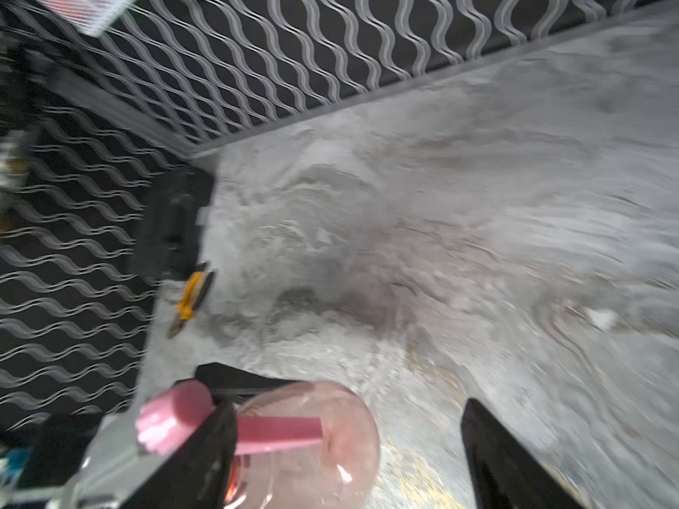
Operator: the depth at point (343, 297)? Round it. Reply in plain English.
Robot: That's 44 centimeters.
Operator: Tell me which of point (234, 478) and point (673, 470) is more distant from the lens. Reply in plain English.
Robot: Point (673, 470).
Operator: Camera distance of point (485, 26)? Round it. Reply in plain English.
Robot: Somewhere near 38 centimeters.
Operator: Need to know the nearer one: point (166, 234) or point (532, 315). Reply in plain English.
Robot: Point (532, 315) is closer to the camera.
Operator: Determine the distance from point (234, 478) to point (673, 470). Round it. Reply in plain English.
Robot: I'd say 34 centimeters.
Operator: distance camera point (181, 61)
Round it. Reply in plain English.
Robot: Looks like 53 centimeters.
